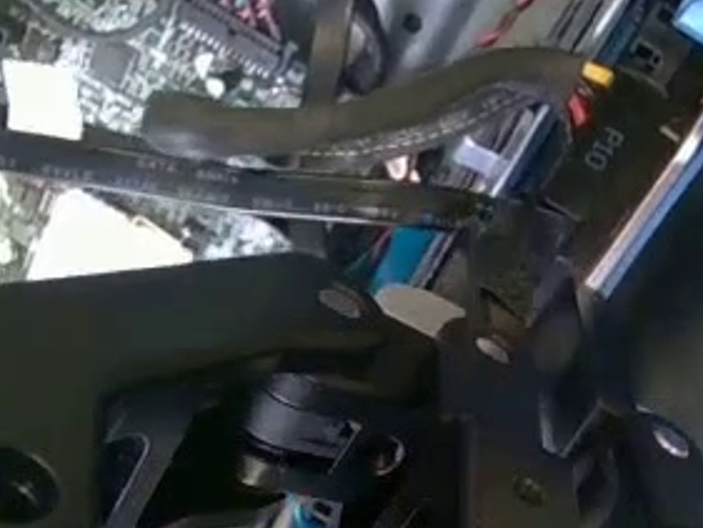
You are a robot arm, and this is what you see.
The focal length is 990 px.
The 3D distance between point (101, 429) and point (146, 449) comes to 1.5cm.
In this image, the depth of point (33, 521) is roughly 7.2cm.
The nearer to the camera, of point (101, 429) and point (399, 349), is point (101, 429).
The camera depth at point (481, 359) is 11.3cm.
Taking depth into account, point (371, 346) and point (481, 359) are 1.3cm apart.
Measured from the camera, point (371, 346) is 11.0cm away.
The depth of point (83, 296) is 9.7cm.
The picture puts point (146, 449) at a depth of 9.7cm.
